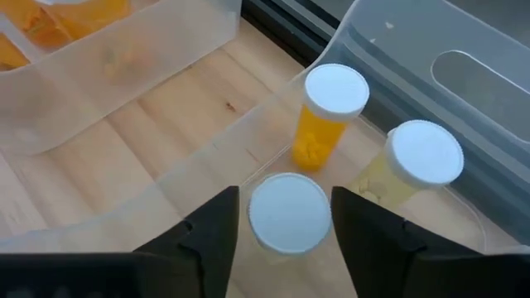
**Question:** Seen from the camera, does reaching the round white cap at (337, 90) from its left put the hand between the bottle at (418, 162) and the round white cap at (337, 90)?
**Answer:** no

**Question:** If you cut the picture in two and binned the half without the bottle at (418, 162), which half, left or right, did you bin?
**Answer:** left

